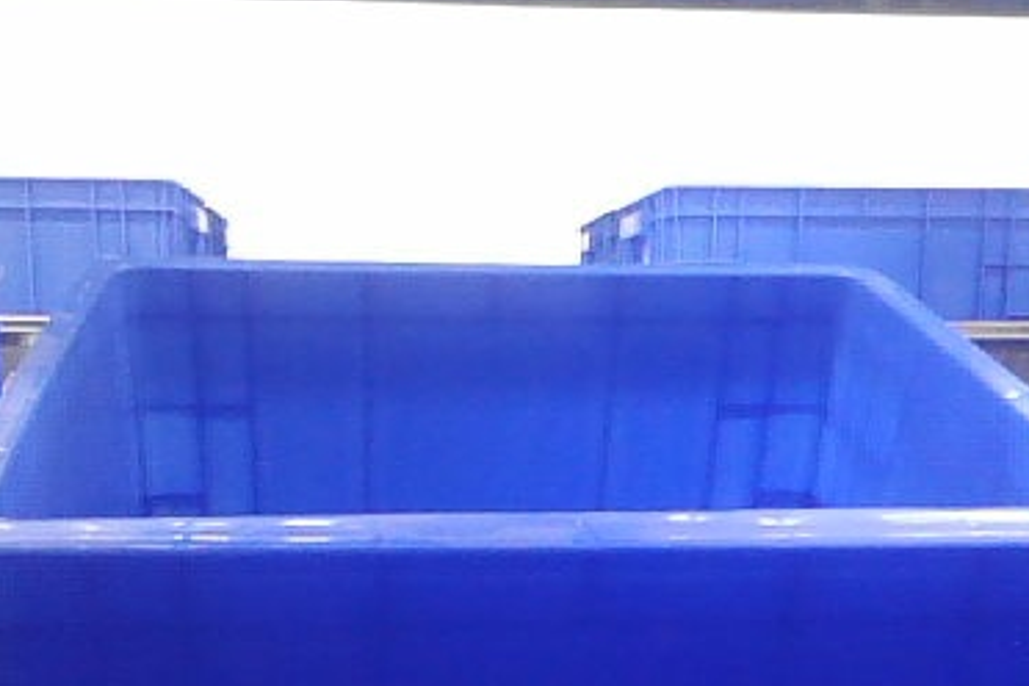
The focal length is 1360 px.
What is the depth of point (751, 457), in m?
0.748
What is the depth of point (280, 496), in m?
0.739
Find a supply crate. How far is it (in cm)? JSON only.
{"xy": [203, 388], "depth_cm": 71.1}
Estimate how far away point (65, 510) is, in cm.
56.4
